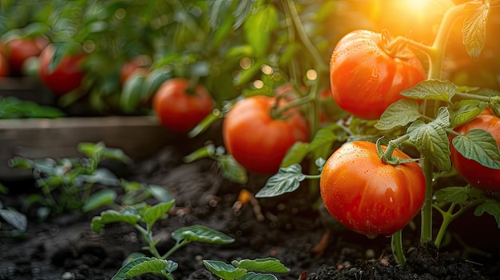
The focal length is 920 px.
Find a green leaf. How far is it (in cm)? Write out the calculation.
Pixel: (200, 235)
Edge pixels: (172, 233), (233, 238)
Size in the image = √((233 − 172)² + (238 − 233)²) = 61 px
Physical size ≈ 5.3 cm
Distance = focal length × physical size ÷ size in the image = 920 × 5.3 ÷ 61 = 79.9 cm
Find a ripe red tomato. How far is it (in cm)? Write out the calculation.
Pixel: (371, 190)
Edge pixels: (322, 171), (421, 207)
Size in the image = √((421 − 322)² + (207 − 171)²) = 105 px
Physical size ≈ 8.0 cm
Distance = focal length × physical size ÷ size in the image = 920 × 8.0 ÷ 105 = 70.1 cm
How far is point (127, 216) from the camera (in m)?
0.80
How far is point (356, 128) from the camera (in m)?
0.85
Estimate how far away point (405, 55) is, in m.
0.76
